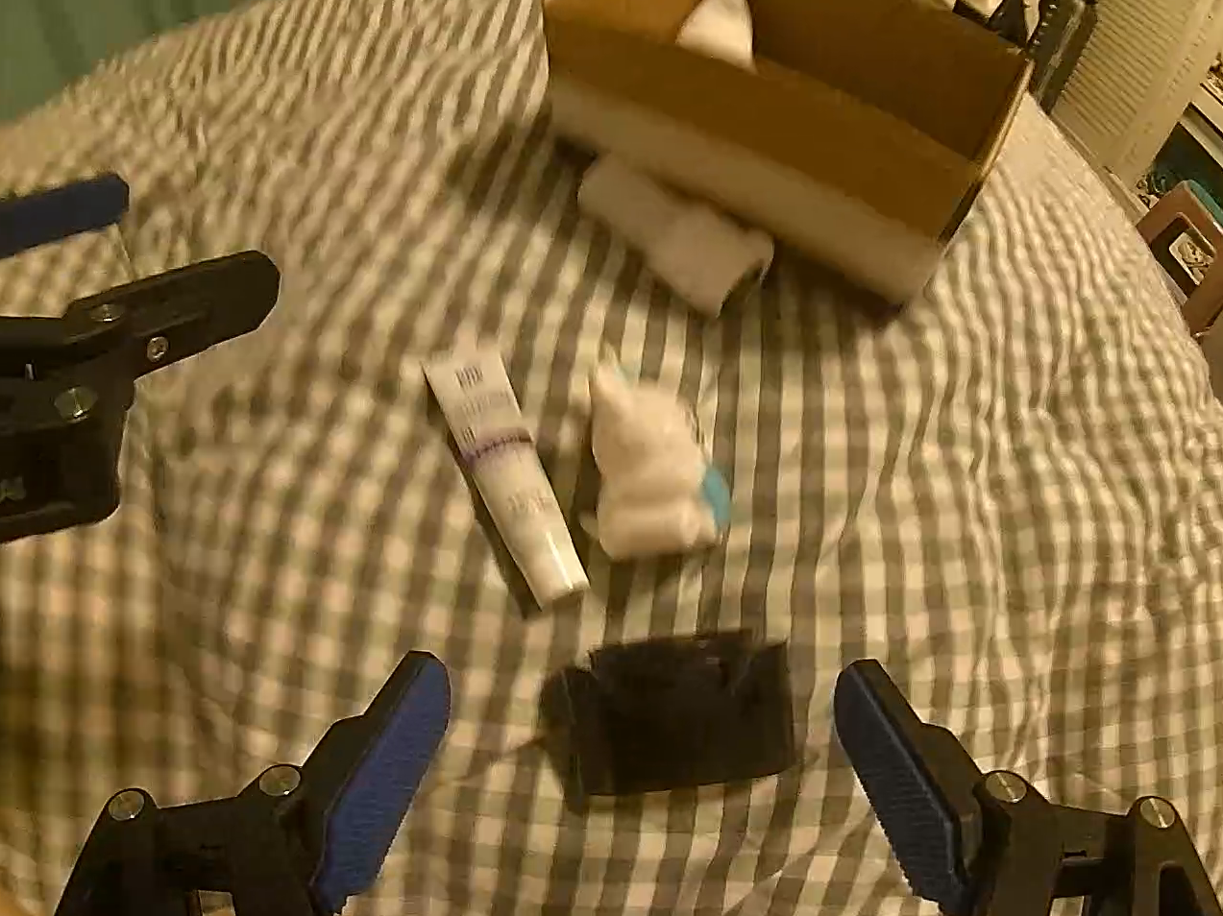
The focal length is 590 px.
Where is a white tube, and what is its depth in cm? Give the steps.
Position in the image: (506, 473)
Edges: (474, 489), (540, 462)
Span in the image = sqrt((540 - 474)^2 + (489 - 462)^2) = 71 px
Real span ≈ 2.6 cm
Distance from the camera = focal length * real span / span in the image = 590 * 2.6 / 71 = 21.6 cm
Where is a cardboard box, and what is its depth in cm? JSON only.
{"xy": [799, 87], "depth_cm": 18.1}
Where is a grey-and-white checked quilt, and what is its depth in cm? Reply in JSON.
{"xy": [982, 533], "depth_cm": 22.1}
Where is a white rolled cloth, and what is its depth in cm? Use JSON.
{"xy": [722, 20], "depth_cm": 27.7}
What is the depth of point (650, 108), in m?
0.23
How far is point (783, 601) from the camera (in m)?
0.21
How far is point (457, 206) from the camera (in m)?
0.26
